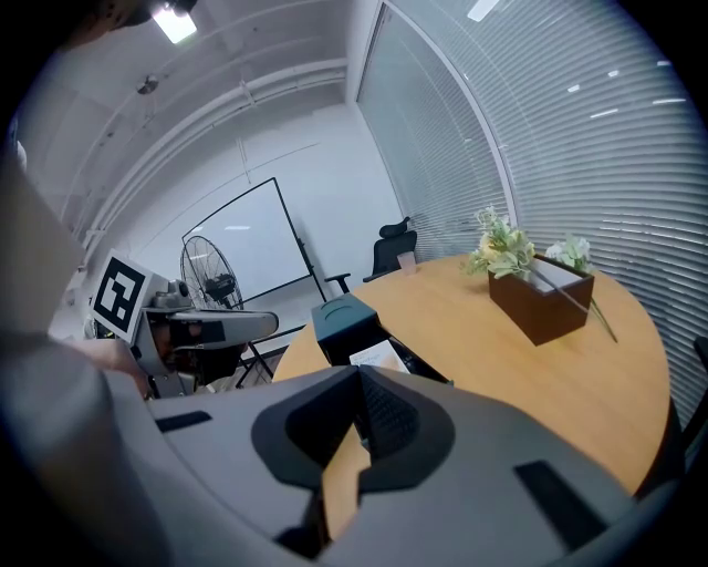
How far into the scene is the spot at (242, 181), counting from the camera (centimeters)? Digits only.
146.3
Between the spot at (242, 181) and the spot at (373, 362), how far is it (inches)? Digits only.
85.7
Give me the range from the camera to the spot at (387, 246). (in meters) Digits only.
1.492
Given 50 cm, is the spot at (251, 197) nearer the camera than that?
No.
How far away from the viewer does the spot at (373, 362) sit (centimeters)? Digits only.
28.9
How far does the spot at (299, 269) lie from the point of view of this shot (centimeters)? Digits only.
137.0
